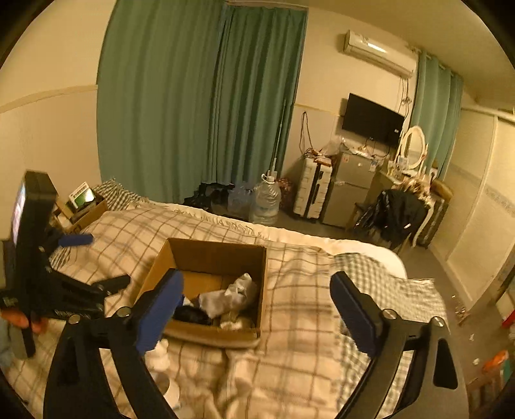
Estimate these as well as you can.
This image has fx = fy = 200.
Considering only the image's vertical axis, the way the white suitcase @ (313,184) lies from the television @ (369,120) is down.
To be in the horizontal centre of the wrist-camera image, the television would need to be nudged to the left.
